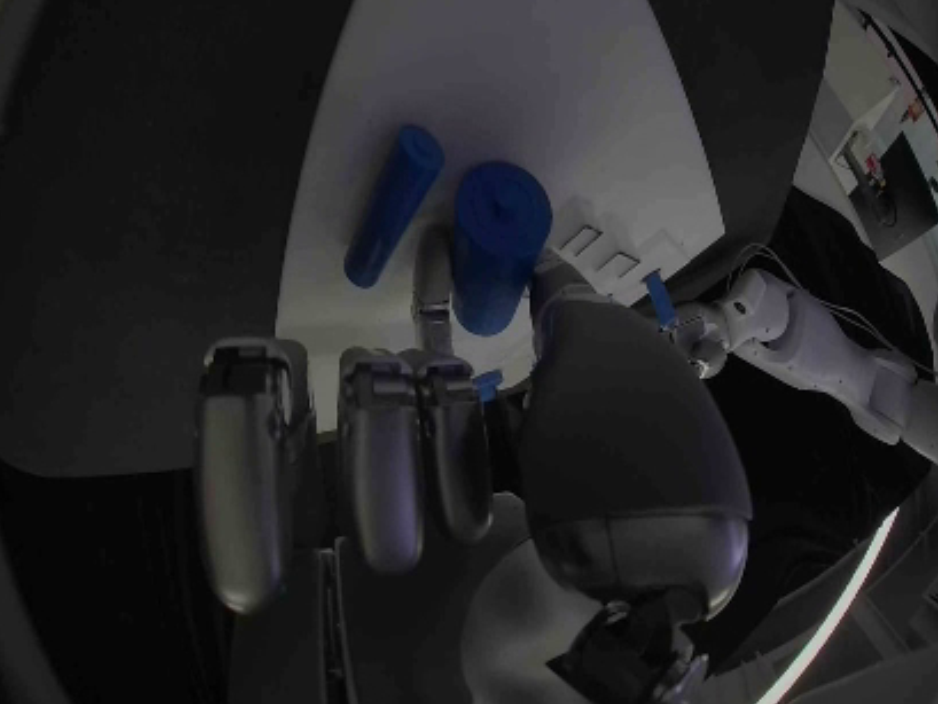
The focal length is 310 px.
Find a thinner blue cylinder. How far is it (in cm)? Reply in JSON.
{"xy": [391, 207], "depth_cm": 8.2}
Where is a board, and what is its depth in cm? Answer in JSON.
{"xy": [524, 24], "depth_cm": 6.4}
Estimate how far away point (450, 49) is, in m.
0.064
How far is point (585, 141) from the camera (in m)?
0.105
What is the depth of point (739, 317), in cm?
33.5
